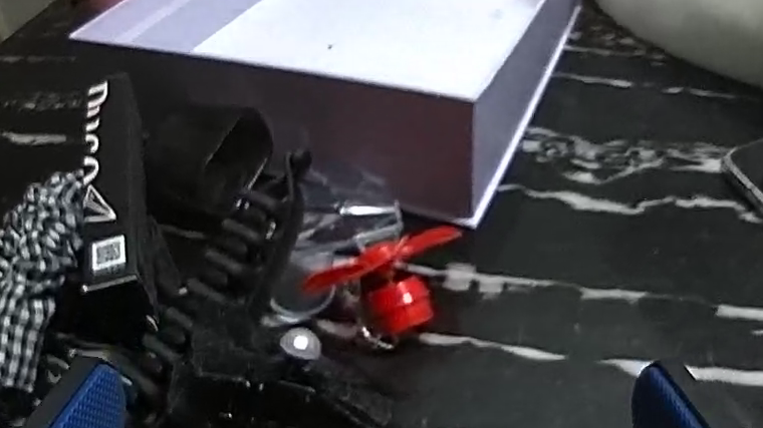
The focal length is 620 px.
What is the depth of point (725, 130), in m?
0.279
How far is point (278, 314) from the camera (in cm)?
21.4
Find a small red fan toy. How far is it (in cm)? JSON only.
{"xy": [394, 299], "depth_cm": 19.5}
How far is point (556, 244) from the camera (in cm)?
23.2
